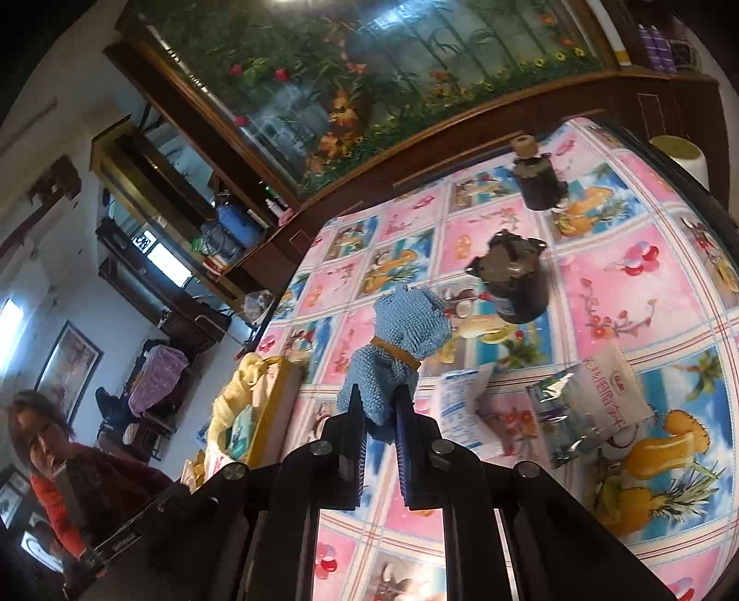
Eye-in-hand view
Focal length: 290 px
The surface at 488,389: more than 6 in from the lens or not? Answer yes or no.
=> Yes
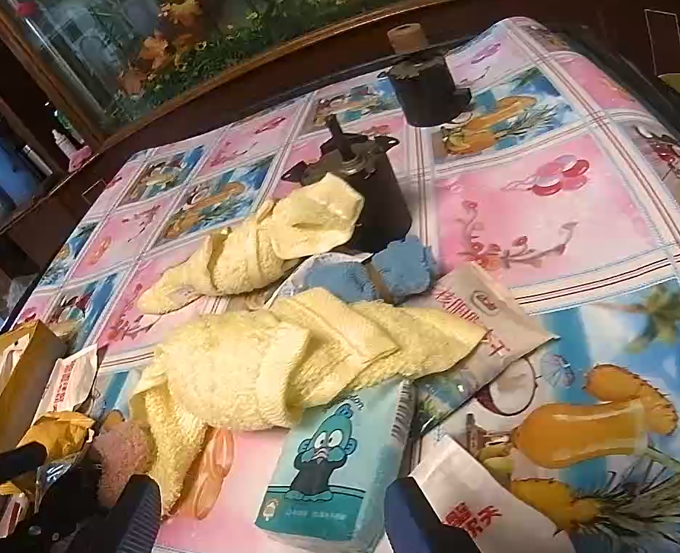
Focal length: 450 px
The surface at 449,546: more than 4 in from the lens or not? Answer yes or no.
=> No
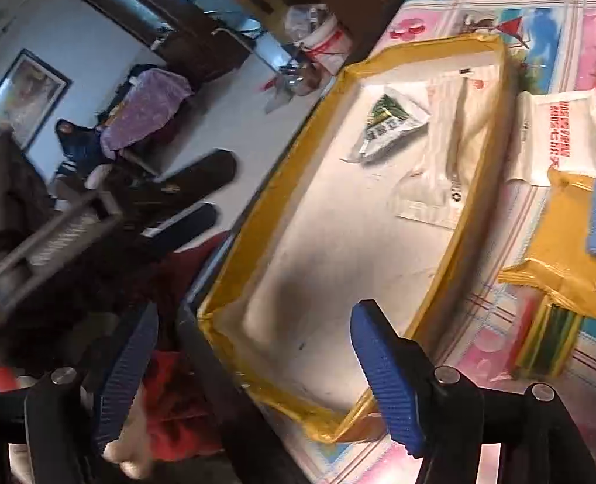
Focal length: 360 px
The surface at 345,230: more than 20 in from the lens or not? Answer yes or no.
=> No
